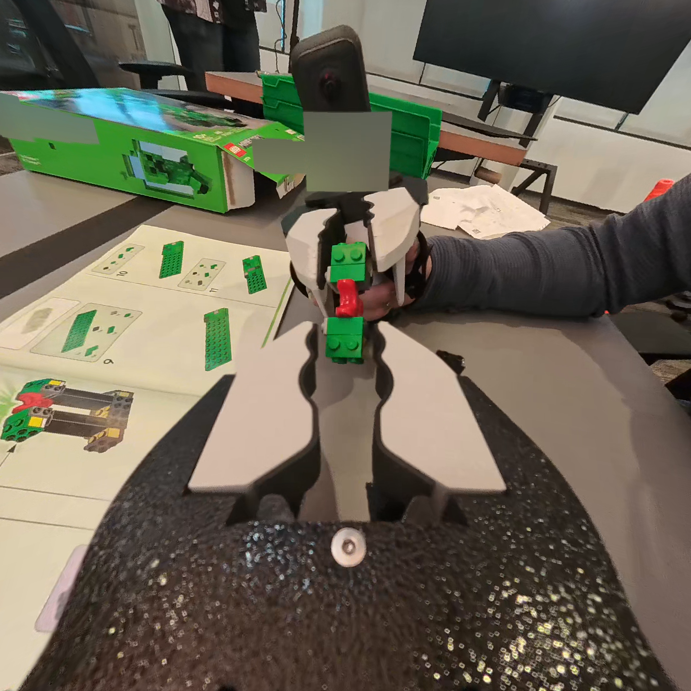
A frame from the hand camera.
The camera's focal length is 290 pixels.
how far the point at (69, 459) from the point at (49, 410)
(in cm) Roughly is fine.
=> About 3 centimeters.
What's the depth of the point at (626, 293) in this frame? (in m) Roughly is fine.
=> About 0.30 meters.
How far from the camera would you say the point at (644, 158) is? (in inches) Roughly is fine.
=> About 125 inches.
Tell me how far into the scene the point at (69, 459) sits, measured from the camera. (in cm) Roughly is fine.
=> About 14 centimeters.
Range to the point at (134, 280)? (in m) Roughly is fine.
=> About 0.25 meters.
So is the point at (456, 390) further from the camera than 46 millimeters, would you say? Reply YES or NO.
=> YES.
